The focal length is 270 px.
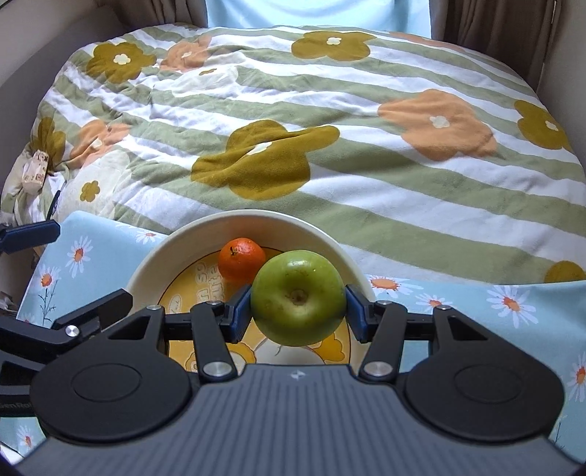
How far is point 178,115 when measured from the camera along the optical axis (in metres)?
0.66

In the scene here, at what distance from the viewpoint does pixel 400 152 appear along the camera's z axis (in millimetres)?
474

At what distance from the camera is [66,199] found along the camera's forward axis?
1.776 feet

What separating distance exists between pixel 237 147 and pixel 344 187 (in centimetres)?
25.5

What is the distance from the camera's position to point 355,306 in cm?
10.7

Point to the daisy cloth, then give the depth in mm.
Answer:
(476, 304), 189 mm

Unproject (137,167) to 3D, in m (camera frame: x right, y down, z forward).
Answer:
(-0.388, -0.142, 0.574)

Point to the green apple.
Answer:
[297,297]

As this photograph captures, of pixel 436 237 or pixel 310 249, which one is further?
pixel 436 237

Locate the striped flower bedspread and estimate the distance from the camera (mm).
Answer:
(330,110), 580 mm

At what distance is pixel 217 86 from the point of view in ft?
2.30

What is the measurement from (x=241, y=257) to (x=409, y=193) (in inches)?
14.12

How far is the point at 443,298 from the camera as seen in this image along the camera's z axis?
0.648 feet

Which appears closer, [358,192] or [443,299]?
[443,299]

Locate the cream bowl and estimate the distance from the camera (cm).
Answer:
(154, 256), 19.8 cm

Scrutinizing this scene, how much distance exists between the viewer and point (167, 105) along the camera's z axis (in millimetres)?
702

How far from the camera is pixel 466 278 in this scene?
0.35 m

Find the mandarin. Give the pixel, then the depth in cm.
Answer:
[242,258], 19.0 cm

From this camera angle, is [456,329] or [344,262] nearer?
[456,329]

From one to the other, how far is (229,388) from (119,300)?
10.6 centimetres

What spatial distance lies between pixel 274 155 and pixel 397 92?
373 millimetres

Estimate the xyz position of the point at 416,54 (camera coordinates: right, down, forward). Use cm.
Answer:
(37.6, -53.5, 66.9)
